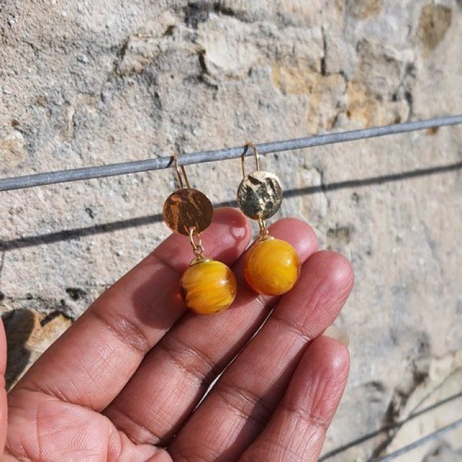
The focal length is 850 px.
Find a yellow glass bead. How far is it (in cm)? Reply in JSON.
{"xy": [272, 266], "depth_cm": 21.8}
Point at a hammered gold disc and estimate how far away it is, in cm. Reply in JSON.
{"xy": [187, 210], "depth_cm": 22.9}
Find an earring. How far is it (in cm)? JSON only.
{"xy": [202, 270], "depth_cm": 22.1}
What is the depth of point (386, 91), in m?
0.279
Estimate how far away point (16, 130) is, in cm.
22.6
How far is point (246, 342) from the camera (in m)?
0.234
